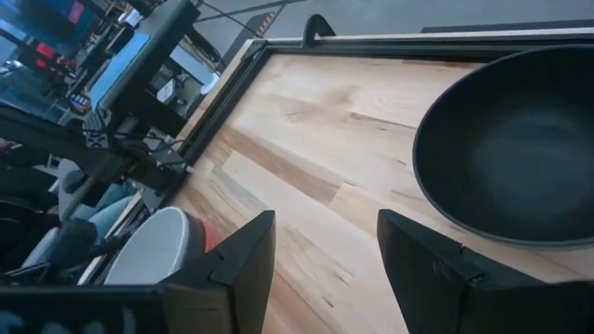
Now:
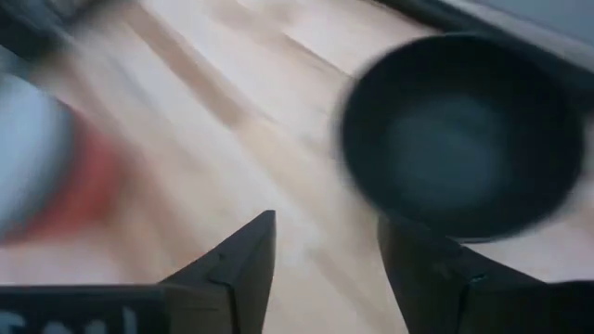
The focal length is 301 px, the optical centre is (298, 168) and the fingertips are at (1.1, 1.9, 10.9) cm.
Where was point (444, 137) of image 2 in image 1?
[531, 150]
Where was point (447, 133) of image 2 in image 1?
[533, 145]
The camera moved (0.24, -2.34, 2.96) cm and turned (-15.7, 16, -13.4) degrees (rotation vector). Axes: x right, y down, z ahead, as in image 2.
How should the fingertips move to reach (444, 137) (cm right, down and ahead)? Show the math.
In image 1: (531, 150)
Lens distortion: small
With the camera's turn undone = (531, 150) rotated by (15.7, -16, 13.4) degrees = (430, 114)
Parallax in y = 114 - 137 = -23 px
Pixels from centre = 114 - 168 = -54 px
Depth = (focal length × move down - pixels from centre × move ahead) / parallax = (301 × (-2.34) - (-54) × 2.96) / (-23) = (-704.34 - (-159.84)) / (-23) = -544.5 / (-23) = 23.7 cm
Right of the camera = (x - centre x) × depth / focal length = (444 - 298) × 23.7 / 301 = 11.5 cm
Down from the camera = (y - centre y) × depth / focal length = (137 - 168) × 23.7 / 301 = -2.4 cm
Offset = (right, down, depth) - fingertips = (11.5, -2.4, 23.7) - (1.1, 1.9, 10.9) = (10.4, -4.3, 12.8) cm
Is that point where the fingertips would close? no
